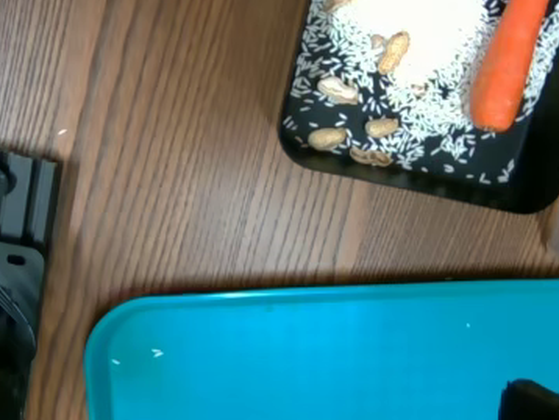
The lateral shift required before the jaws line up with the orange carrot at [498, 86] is 14.7 centimetres right.
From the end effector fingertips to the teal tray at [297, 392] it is 29.9 centimetres.
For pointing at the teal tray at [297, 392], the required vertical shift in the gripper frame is down.
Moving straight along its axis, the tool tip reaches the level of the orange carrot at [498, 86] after 24.4 centimetres.
